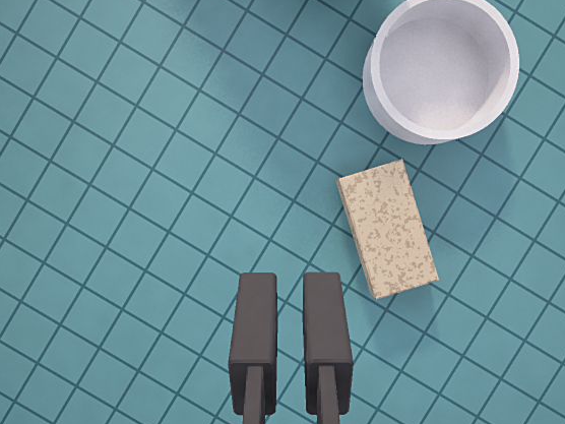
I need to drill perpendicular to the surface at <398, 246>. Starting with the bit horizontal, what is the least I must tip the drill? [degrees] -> 90°.
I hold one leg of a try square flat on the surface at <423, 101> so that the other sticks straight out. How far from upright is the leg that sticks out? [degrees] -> 0°.
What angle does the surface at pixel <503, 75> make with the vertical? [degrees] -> 1°.
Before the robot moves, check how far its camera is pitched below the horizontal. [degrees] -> 89°.
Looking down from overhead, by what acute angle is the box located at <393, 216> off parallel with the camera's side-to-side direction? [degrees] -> 73°.
